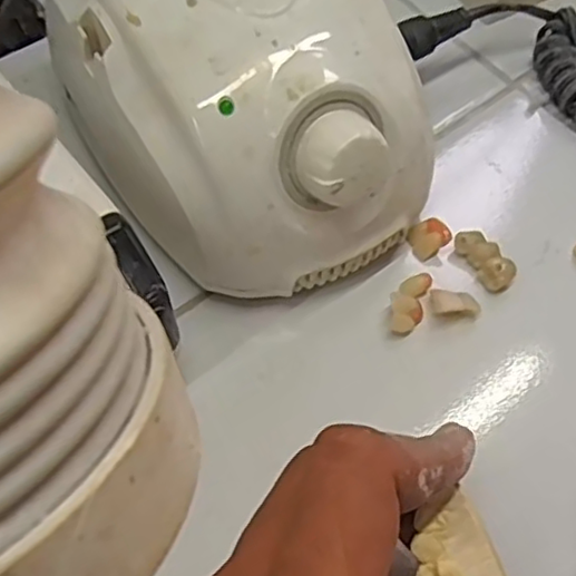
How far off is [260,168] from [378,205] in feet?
0.15

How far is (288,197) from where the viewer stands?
23.7cm

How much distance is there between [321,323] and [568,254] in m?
0.10

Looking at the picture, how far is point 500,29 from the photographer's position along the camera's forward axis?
0.34 metres

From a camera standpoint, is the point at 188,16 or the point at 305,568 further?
the point at 188,16

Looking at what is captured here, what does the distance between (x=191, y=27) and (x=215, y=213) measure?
0.183ft

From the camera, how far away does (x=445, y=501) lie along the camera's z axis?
7.57 inches

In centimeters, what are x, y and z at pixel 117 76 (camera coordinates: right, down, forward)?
(-5.4, -6.7, 24.0)

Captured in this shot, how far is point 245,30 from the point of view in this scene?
0.23 m

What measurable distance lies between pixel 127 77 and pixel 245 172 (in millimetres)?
50

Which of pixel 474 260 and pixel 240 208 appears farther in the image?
pixel 474 260

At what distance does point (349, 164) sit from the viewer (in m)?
0.22

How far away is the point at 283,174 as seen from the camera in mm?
234

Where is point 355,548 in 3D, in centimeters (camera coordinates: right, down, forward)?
(1.4, 5.6, 15.1)

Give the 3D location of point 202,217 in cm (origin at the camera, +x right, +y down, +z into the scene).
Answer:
(-2.8, -2.3, 24.0)

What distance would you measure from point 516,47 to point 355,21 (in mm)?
132

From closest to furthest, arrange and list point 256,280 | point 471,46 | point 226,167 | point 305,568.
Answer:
point 305,568 < point 226,167 < point 256,280 < point 471,46

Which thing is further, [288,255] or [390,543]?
[288,255]

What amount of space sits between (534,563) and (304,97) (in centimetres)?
16.1

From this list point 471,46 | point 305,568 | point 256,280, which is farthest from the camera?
point 471,46

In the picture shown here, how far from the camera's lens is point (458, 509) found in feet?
0.63

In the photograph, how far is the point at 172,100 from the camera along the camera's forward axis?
229 millimetres

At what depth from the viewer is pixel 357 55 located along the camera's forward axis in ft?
0.77
